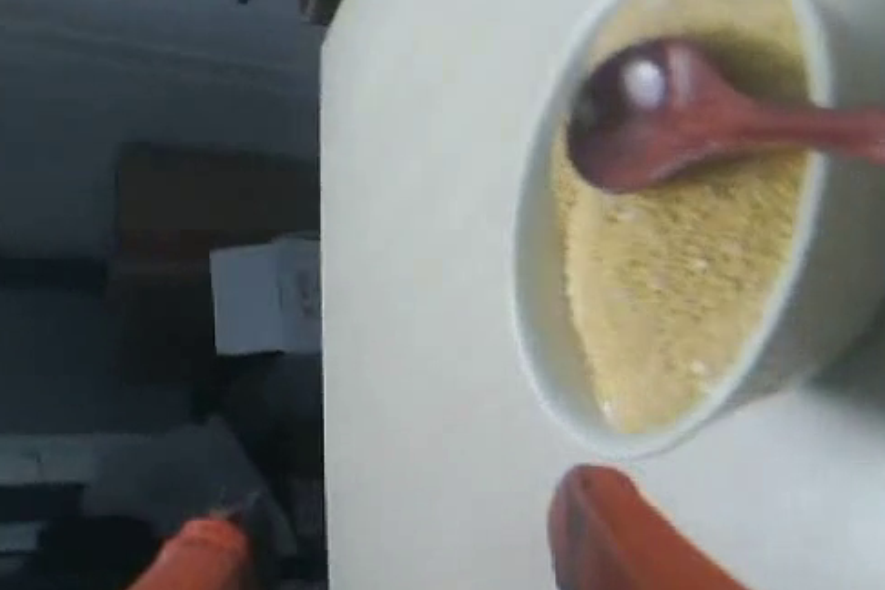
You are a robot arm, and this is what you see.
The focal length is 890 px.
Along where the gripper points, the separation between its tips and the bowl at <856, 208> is 0.070 meters.
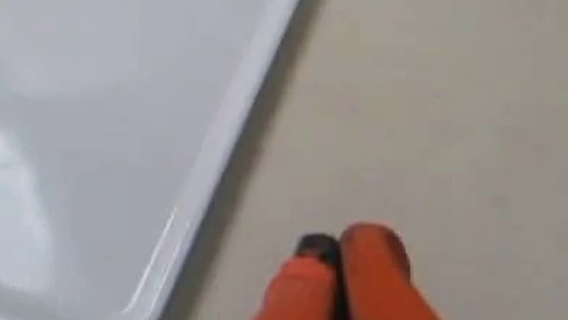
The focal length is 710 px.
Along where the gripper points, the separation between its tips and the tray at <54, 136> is 0.257 meters.
